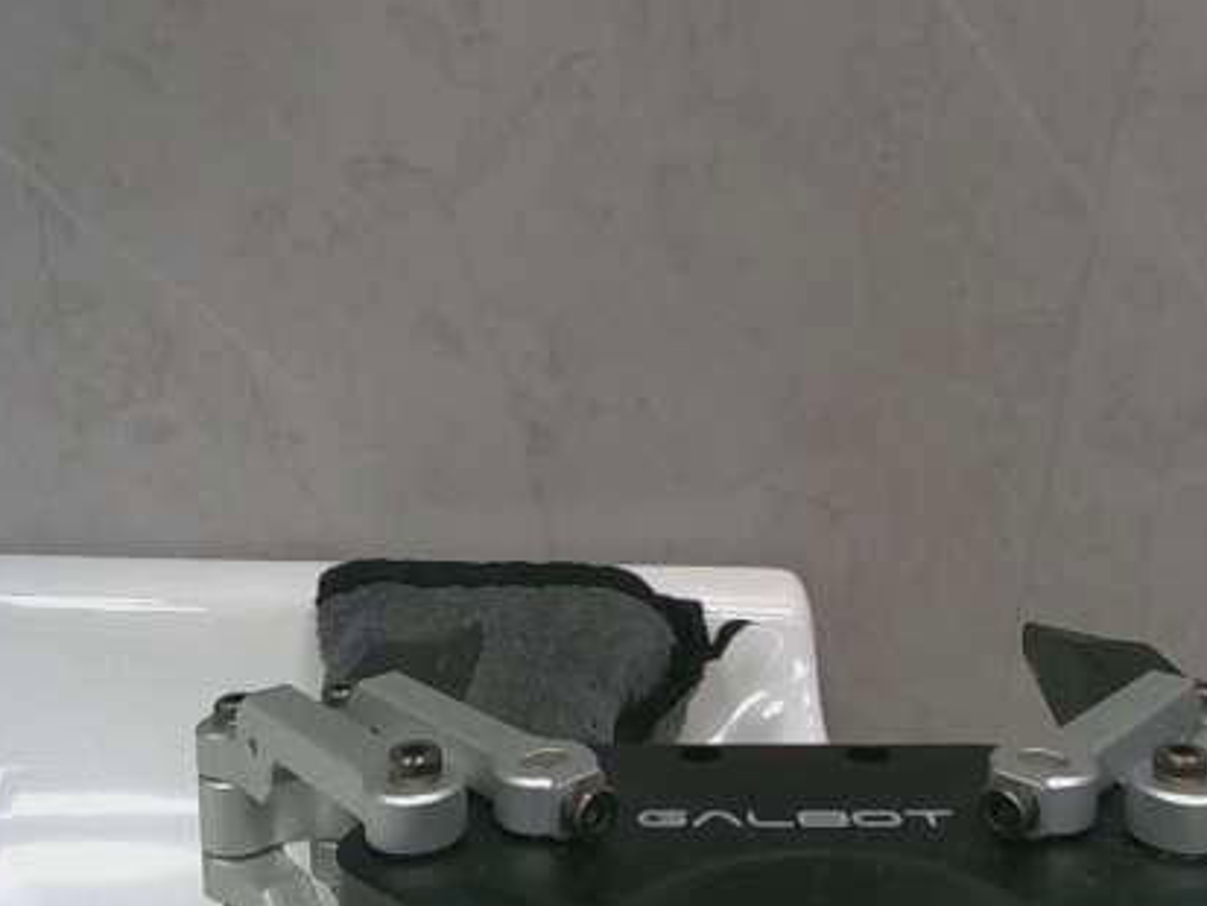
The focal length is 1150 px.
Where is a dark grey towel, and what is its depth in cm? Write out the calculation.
Position in the image: (559, 650)
Opposite edges: (321, 648), (710, 655)
Span in the image = sqrt((710 - 321)^2 + (655 - 648)^2) = 389 px
True span ≈ 9.4 cm
Depth = focal length * true span / span in the image = 1150 * 9.4 / 389 = 27.8 cm
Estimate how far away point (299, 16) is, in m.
0.27
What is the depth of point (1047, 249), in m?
0.32
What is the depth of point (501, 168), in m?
0.29
